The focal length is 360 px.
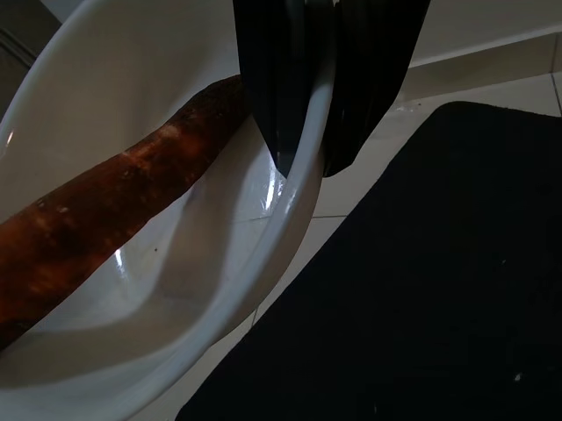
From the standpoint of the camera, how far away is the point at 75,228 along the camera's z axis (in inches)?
5.36

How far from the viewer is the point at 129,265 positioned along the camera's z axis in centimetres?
14.7

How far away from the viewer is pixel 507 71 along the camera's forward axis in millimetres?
861

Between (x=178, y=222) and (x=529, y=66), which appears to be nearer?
(x=178, y=222)

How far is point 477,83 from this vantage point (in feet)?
2.912

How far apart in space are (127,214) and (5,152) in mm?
72

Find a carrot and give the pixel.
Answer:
(106, 229)

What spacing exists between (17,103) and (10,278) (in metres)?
0.076

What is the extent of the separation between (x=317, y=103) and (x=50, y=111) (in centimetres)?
14.4

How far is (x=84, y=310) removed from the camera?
14.0 centimetres

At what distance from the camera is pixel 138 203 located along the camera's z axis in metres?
0.129

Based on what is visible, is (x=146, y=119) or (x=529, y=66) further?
(x=529, y=66)

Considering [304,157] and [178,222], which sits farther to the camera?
[178,222]

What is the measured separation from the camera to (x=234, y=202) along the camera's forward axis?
133 millimetres

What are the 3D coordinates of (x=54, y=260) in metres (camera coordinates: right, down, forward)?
(-0.087, 0.021, 0.136)

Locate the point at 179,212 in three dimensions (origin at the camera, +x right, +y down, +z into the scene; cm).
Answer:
(-4.1, 0.2, 14.2)

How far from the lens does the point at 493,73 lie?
0.864 metres

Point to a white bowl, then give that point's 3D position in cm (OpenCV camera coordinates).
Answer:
(132, 289), at (-6.1, 3.4, 14.5)
